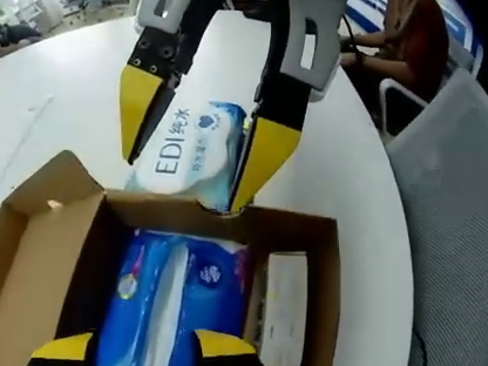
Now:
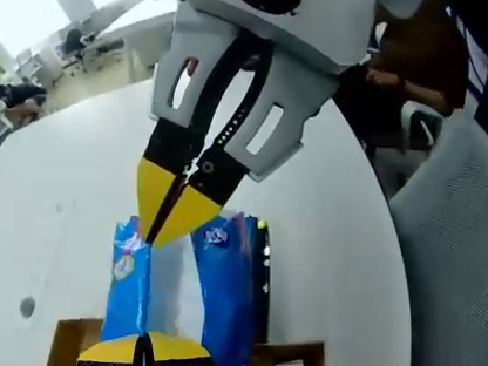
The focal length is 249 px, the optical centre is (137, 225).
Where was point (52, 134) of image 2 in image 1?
[36, 57]
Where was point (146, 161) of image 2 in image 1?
moved
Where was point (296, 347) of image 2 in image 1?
[302, 221]
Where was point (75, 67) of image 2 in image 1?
[76, 16]
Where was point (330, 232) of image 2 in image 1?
[324, 149]
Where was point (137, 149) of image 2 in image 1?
[124, 60]
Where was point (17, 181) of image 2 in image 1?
out of view
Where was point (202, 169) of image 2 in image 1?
moved
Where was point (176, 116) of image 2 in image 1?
moved
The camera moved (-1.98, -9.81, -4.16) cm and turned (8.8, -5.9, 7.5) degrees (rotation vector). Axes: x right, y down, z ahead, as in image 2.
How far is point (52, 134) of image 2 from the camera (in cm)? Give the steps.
Match in image 1: (36, 57)
Lens distortion: too large to triangulate
Estimated depth ≈ 73.8 cm
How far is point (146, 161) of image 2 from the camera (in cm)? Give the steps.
Match in image 1: it moved, so can't triangulate
Estimated depth ≈ 12.0 cm
